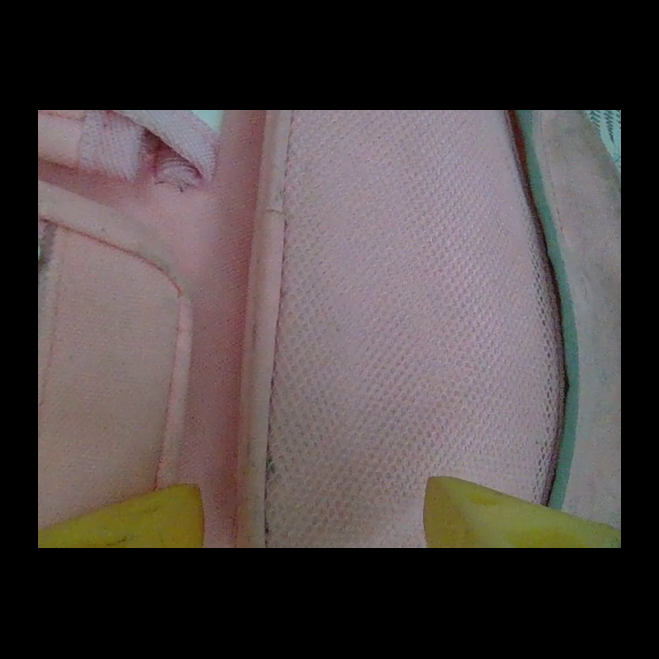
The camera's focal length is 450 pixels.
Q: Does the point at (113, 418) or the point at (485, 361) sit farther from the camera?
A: point at (485, 361)
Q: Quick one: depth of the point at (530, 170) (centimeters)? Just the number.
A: 15.3
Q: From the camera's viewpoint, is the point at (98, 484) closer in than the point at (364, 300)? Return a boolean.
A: True
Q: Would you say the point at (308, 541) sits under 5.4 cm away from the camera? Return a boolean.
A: False
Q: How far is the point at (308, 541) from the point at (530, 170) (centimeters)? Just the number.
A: 13.5
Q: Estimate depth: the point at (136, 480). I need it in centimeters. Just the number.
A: 8.9
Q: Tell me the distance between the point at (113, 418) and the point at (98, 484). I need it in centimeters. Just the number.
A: 1.3
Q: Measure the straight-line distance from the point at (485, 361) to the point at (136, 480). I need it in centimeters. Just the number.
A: 9.6
